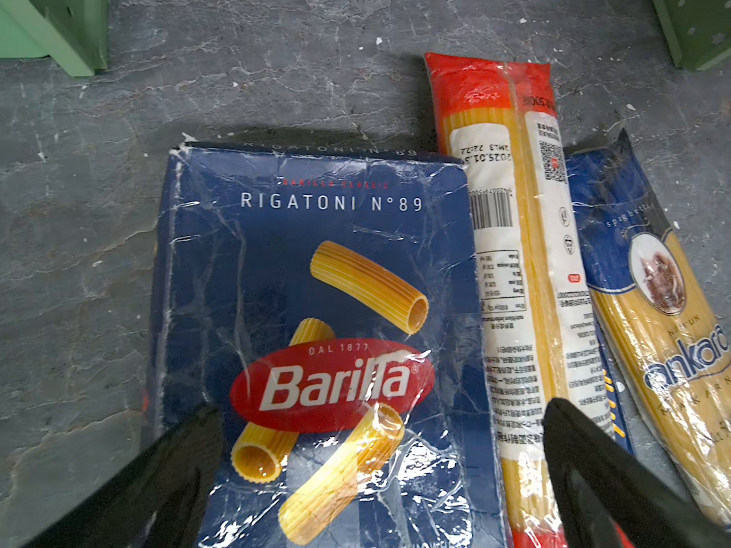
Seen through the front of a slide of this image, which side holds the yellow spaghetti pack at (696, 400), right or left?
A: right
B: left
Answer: A
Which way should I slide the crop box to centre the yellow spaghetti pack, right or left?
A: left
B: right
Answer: B
